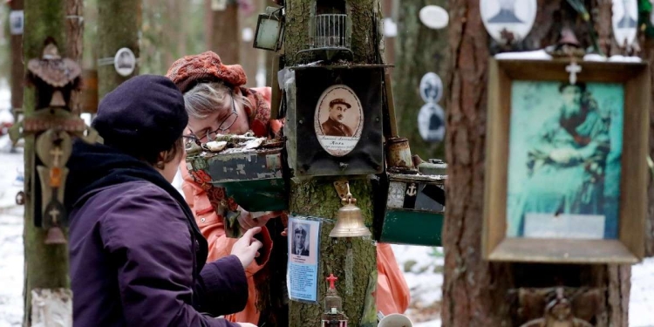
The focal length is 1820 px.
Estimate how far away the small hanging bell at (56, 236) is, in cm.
465.7
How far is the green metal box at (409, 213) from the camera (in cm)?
707.1
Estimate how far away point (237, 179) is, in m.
7.098
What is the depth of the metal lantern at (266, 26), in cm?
736.2
